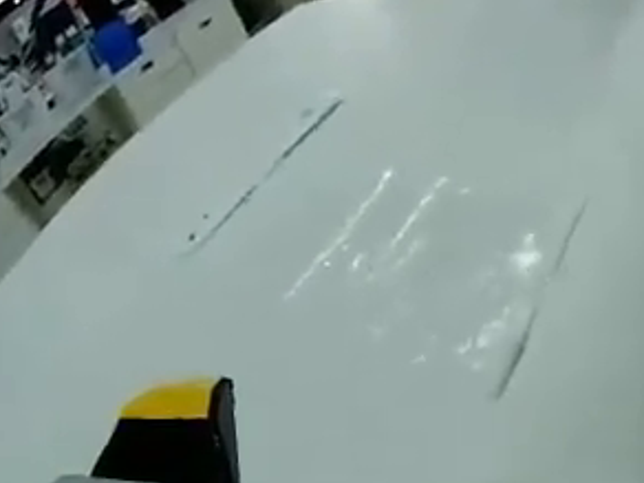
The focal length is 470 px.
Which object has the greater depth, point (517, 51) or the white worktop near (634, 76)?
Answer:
Point (517, 51).
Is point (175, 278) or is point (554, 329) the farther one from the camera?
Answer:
Point (175, 278).
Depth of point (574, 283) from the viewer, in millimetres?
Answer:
Approx. 273 millimetres.
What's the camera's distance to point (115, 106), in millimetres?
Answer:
Approx. 2338 millimetres.
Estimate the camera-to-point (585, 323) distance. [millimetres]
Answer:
Approx. 251 millimetres.
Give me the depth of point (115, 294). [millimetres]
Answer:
Approx. 570 millimetres.
